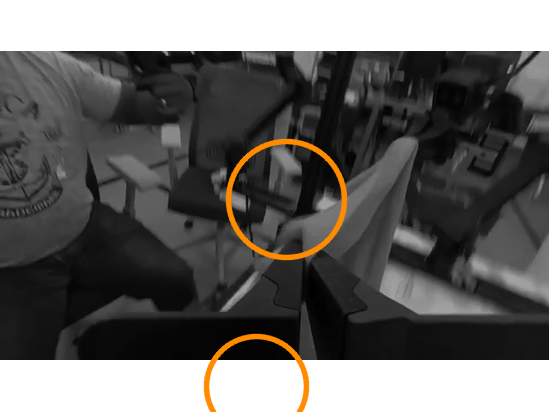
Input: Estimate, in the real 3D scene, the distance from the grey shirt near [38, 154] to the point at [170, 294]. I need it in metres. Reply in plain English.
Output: Straight line: 0.521 m.
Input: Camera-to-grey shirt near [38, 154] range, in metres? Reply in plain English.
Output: I'd estimate 0.618 m.
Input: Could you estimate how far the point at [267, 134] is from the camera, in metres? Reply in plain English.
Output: It's about 1.541 m away.
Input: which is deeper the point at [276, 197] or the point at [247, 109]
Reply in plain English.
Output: The point at [247, 109] is the more distant one.
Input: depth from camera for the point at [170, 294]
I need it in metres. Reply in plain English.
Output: 0.887 m, roughly.
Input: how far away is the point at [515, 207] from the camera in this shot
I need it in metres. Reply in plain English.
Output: Looks like 3.197 m.
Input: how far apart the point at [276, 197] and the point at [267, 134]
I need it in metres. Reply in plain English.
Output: That's roughly 0.796 m.
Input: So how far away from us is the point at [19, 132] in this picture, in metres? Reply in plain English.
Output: The point at [19, 132] sits about 0.580 m away.
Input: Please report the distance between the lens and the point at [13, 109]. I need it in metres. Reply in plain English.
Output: Maybe 0.567 m.
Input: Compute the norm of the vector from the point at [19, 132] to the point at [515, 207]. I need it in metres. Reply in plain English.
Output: roughly 4.249 m
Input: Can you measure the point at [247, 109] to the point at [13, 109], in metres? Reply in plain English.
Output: Around 1.106 m, point to point.
